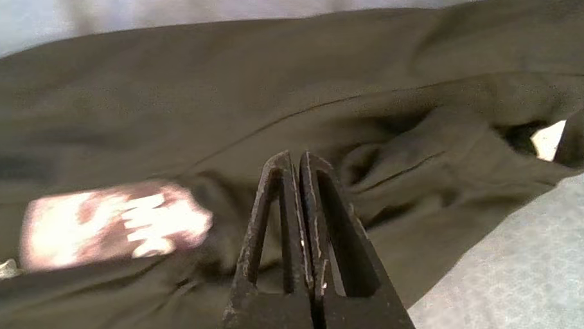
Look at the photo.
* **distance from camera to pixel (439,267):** 22 cm.
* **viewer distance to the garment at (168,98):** 21 cm.
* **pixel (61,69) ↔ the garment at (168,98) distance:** 6 cm.
